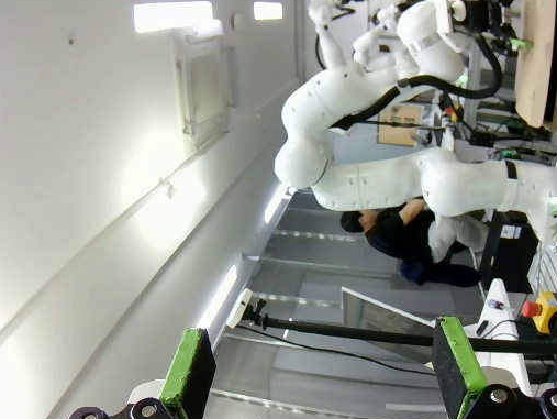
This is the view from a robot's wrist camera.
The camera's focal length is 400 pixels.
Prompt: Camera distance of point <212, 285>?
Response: Looks like 354.7 centimeters.

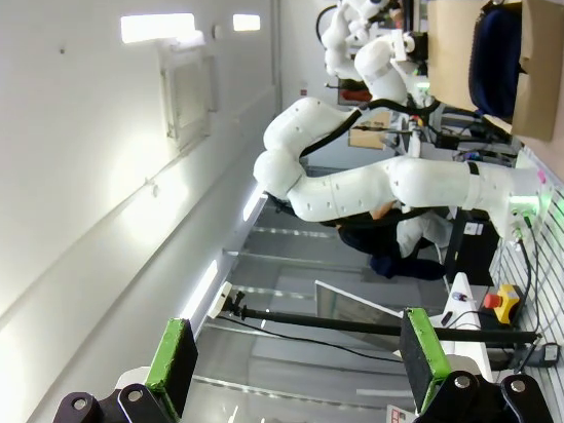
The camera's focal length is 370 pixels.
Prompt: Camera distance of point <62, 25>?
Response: Looks like 153.6 centimeters.

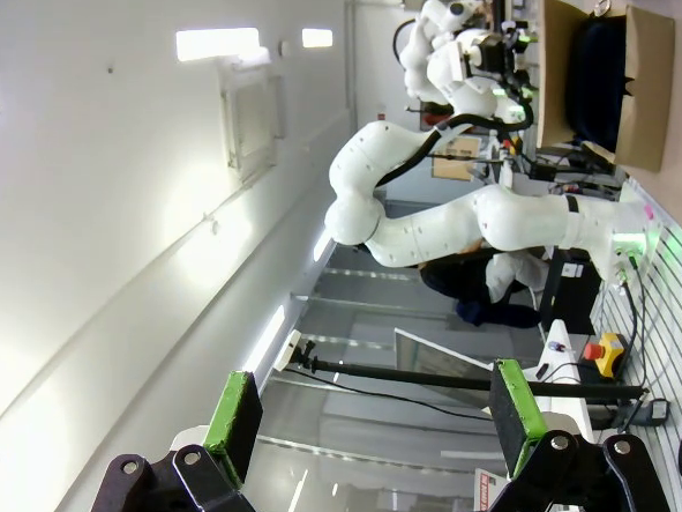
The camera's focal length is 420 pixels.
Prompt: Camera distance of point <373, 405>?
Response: Looks like 321.4 centimeters.

